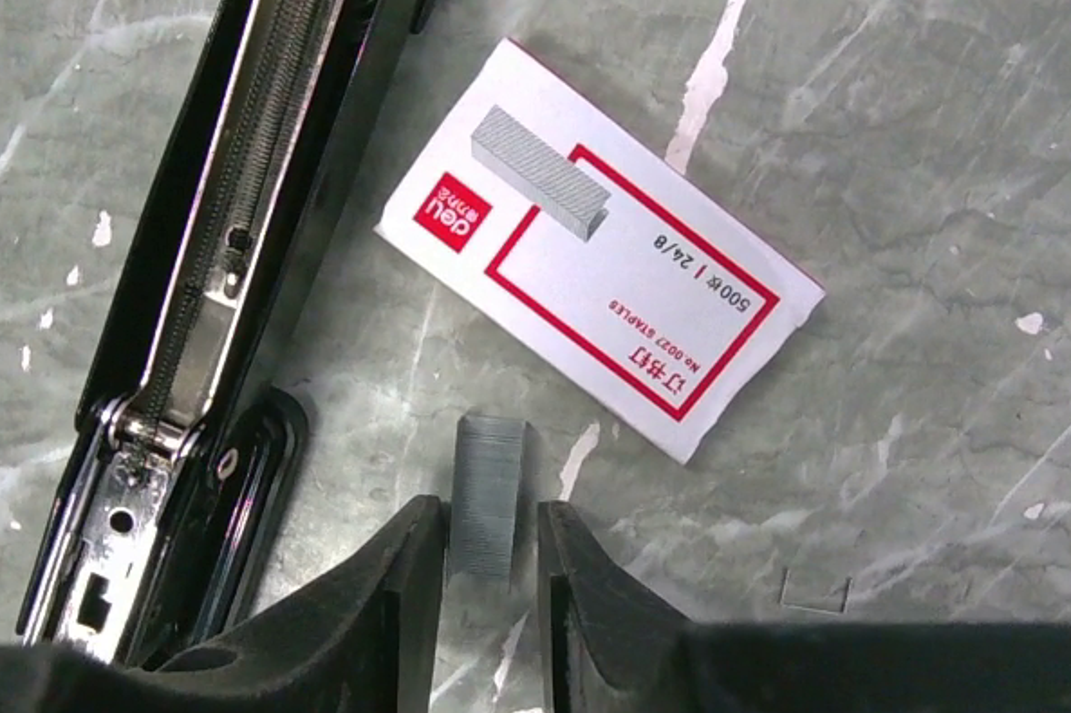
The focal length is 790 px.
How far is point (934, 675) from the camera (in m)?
0.033
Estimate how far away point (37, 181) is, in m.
0.149
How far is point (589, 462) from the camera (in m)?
0.151
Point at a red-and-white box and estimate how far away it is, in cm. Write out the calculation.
Position in the image: (540, 213)
Opposite edges: (438, 131), (749, 378)
Size in the image = √((749 - 438)² + (378 - 131)²) = 397 px
Actual size ≈ 6.7 cm
Distance from the camera = focal length × actual size / size in the image = 790 × 6.7 / 397 = 13.3 cm
